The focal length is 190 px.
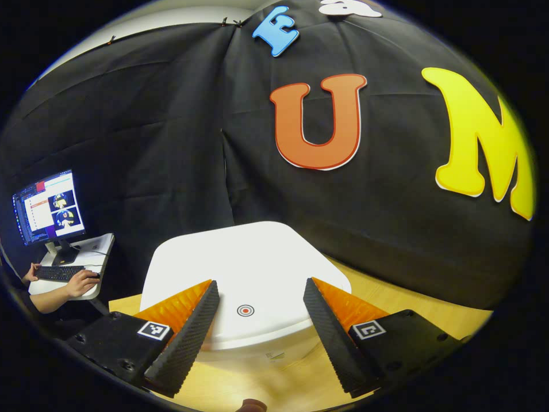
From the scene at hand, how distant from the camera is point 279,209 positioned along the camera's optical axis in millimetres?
611

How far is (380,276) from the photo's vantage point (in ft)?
1.340

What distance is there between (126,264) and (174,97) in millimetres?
1006

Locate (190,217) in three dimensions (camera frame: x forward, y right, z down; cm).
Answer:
(76.2, -37.6, 5.8)

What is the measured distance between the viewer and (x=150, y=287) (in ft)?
0.458

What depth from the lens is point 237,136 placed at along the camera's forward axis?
2.087ft

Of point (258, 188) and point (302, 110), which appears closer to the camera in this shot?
point (302, 110)

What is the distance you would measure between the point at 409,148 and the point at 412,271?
0.311 meters

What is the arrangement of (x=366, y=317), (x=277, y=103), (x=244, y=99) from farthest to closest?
(x=244, y=99)
(x=277, y=103)
(x=366, y=317)

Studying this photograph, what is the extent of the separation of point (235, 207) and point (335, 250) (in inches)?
18.30

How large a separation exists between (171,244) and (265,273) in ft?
0.460

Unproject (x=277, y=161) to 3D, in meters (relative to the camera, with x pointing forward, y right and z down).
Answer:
(0.540, 0.011, -0.153)

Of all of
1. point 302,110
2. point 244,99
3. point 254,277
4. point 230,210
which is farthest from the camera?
point 230,210

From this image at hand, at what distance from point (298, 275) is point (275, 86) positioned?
1.893ft

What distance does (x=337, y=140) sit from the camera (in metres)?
0.381

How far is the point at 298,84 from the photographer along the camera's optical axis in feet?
1.319

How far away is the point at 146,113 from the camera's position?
550mm

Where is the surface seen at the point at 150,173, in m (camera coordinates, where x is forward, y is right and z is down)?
(0.655, -0.536, -0.165)

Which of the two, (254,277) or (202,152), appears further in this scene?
(202,152)

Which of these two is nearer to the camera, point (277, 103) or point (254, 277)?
point (254, 277)

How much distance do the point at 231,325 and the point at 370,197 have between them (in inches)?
14.52

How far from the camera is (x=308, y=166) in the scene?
46.3 centimetres

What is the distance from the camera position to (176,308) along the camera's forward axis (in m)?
0.090
